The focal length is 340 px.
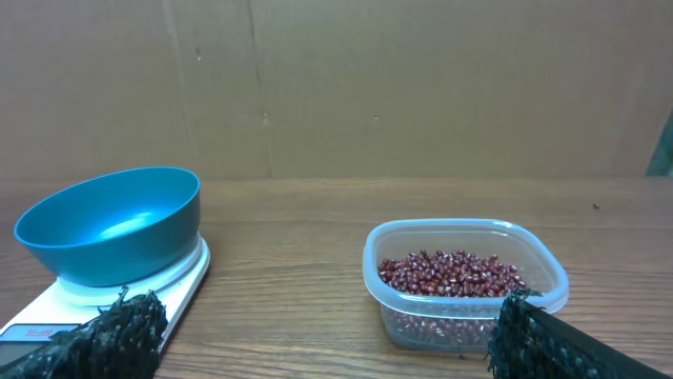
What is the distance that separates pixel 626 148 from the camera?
22.13 inches

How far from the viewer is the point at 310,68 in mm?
554

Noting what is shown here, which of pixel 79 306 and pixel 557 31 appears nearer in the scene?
pixel 79 306

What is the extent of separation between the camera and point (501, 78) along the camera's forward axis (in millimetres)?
533

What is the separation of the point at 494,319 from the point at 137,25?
0.643m

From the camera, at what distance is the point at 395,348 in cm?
29.5

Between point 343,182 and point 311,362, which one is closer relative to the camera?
point 311,362

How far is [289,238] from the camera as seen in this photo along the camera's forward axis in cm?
45.9

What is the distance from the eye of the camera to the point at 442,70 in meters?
0.536

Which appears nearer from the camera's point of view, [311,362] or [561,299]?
[561,299]

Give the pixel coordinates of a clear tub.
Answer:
(462, 223)

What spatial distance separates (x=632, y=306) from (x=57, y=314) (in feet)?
1.797

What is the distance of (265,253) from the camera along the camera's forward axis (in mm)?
432

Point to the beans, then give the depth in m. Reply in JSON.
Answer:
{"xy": [450, 271], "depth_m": 0.313}

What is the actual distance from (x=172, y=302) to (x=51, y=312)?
0.115 meters

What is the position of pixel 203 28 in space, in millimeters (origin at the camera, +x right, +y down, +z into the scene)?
(-209, -254, 544)

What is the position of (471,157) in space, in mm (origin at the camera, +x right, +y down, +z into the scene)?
(240, -53, 594)

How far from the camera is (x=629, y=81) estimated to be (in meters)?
0.516

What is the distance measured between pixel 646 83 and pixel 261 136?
61.7cm
